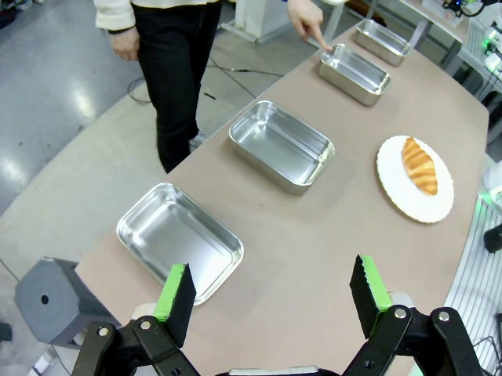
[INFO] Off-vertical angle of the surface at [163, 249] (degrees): 88
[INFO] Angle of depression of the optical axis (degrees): 64
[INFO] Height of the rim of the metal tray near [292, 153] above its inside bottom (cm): 4.8
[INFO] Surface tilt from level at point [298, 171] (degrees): 1
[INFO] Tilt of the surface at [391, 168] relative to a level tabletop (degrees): 7
